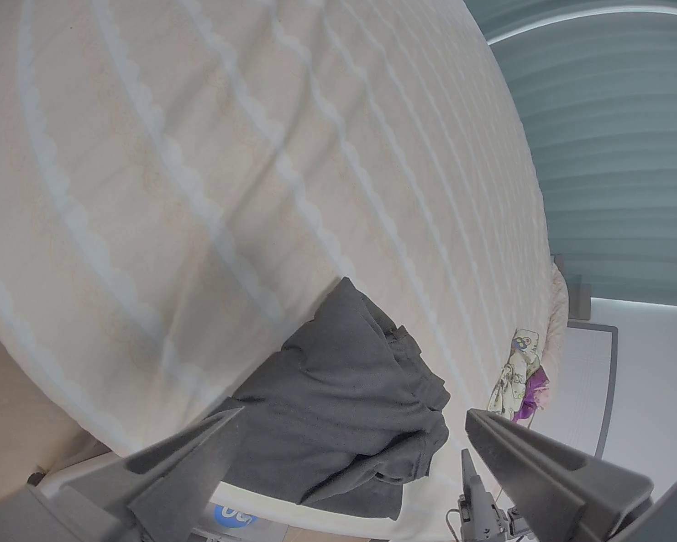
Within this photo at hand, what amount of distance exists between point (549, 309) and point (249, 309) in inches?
53.76

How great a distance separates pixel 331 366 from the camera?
0.173 meters

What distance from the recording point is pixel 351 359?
18.3cm

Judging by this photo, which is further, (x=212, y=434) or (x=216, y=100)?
(x=216, y=100)

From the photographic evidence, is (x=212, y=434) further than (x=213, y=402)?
No

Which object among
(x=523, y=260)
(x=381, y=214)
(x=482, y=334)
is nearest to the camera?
(x=381, y=214)

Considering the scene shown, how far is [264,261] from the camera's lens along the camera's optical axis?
171mm

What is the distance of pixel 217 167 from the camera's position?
152 mm

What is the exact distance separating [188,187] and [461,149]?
0.419 meters

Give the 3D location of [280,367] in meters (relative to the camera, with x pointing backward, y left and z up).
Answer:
(-0.156, 0.042, -0.067)

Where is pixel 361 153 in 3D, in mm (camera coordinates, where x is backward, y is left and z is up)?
(-229, -22, 119)

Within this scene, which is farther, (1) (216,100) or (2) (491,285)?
(2) (491,285)

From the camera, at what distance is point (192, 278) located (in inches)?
5.57

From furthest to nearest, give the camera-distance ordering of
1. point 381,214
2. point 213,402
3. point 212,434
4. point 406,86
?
point 406,86 → point 381,214 → point 213,402 → point 212,434

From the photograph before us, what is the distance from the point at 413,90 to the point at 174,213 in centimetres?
34.3

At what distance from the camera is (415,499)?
292 millimetres

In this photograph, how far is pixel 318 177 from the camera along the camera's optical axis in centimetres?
20.0

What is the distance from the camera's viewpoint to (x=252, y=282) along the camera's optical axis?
16.5cm

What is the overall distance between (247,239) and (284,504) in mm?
247

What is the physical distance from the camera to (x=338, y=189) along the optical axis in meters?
0.212

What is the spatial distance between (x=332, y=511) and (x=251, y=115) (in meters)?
0.392

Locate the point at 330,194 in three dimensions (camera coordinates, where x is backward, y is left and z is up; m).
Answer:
(-0.207, 0.008, 0.067)

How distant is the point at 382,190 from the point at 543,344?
113.7cm
